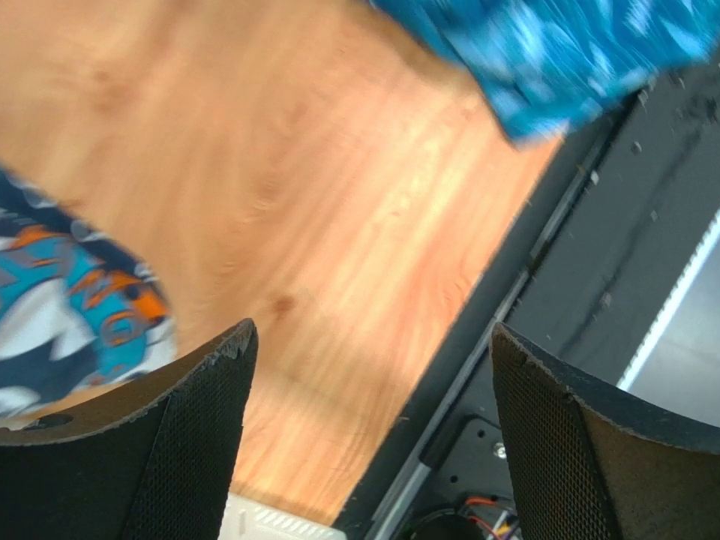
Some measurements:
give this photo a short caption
gripper over a wooden surface
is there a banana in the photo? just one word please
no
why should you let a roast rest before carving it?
resting helps the meat hold on to its juices so it stays moist when you slice it.
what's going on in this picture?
two dark gripper fingers hover over a wood-grain surface with a colorful printed fabric item on the left, something shiny and blue at the top, and black equipment with some wires on the right.
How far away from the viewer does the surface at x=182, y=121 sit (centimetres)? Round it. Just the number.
31
